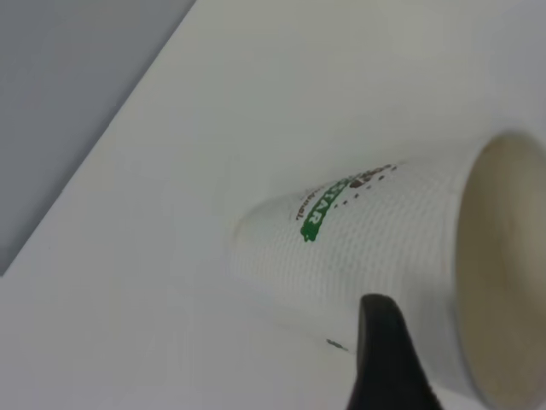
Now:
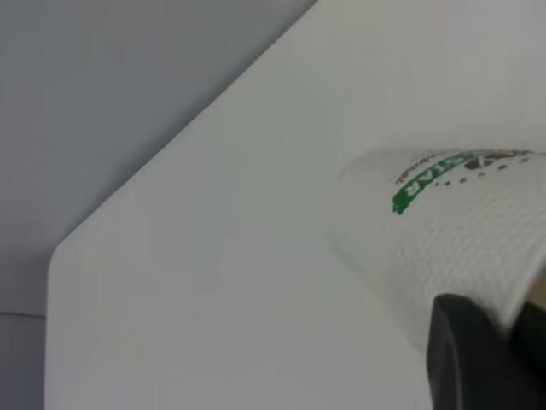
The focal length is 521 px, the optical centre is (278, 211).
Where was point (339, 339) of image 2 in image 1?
[222, 357]
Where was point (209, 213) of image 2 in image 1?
[99, 274]
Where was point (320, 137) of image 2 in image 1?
[177, 189]
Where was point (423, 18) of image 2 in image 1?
[233, 82]
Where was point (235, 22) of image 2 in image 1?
[86, 100]
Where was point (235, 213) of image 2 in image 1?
[120, 270]
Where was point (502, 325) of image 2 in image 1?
on the gripper
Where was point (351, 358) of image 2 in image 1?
[234, 370]
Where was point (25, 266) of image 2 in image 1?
out of view
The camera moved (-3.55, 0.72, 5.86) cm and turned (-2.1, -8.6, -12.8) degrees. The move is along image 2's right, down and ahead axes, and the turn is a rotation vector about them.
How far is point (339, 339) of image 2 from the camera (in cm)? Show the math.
Same point in image 1: (222, 357)
Lens distortion: small
Corrected for the turn = (222, 357) rotated by (2.1, 8.6, 12.8) degrees = (272, 328)
Shift in x = 272 − 339 = -67 px
Pixels from centre = 272 − 278 = -6 px
Depth = (focal length × move right − pixels from centre × move ahead) ÷ shift = (521 × (-3.55) − (-6) × 5.86) ÷ (-67) = (-1849.55 − (-35.16)) ÷ (-67) = -1814.39 ÷ (-67) = 27.1 cm
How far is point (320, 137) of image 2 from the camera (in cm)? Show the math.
Same point in image 1: (177, 189)
Lens distortion: small
Corrected for the turn = (177, 189) rotated by (2.1, 8.6, 12.8) degrees = (265, 158)
Shift in x = 265 − 320 = -55 px
Pixels from centre = 265 − 278 = -13 px
Depth = (focal length × move right − pixels from centre × move ahead) ÷ shift = (521 × (-3.55) − (-13) × 5.86) ÷ (-55) = (-1849.55 − (-76.18)) ÷ (-55) = -1773.37 ÷ (-55) = 32.2 cm
